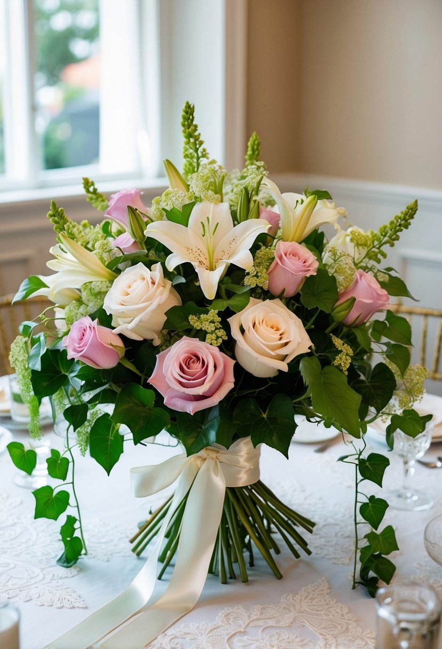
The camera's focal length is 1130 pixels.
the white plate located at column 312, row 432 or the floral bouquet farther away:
the white plate
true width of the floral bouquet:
0.42 m
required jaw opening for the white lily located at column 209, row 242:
0.12 m
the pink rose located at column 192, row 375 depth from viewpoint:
1.11 m
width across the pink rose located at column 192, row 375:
0.08 m
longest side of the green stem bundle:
0.21 m
